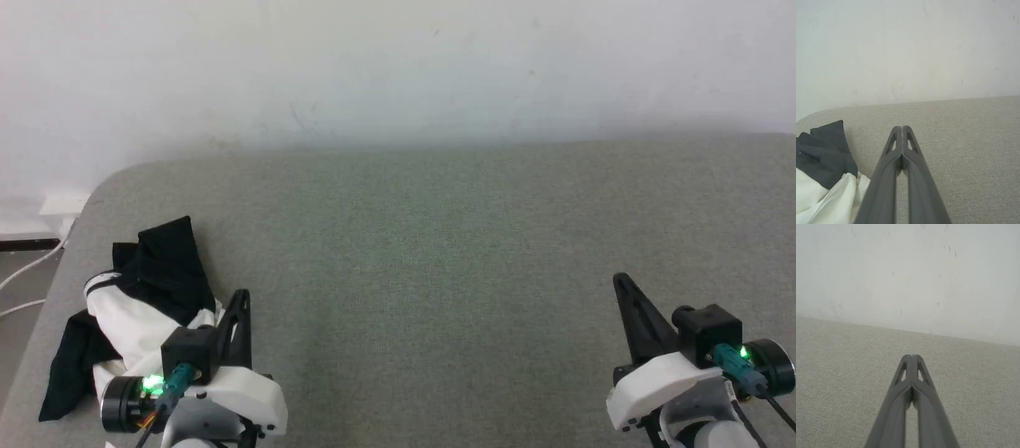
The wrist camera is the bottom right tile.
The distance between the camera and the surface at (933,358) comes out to 14.2 inches.
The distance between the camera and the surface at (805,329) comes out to 17.3 inches.
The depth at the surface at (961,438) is 8.5 inches.
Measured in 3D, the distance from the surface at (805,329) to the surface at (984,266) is 20.6 inches.
